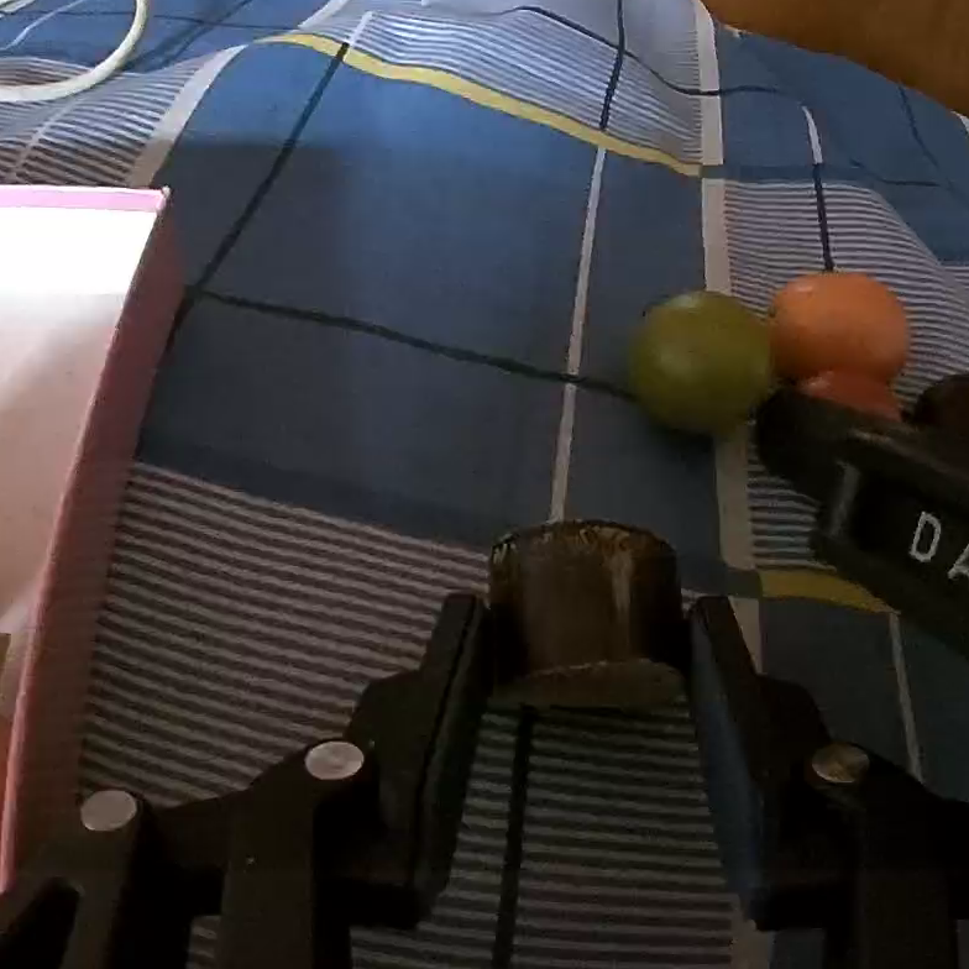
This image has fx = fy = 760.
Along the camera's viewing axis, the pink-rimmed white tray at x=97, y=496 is 0.11m out.
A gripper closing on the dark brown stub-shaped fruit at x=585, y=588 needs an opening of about 0.03m.
